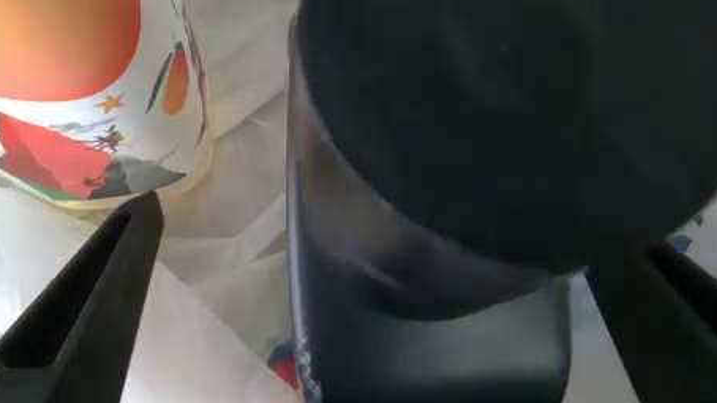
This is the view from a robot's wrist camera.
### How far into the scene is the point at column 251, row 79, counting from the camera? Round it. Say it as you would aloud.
Seventeen centimetres

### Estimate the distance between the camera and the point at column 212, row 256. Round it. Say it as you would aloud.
Sixteen centimetres

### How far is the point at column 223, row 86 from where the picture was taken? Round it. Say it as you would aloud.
Seventeen centimetres

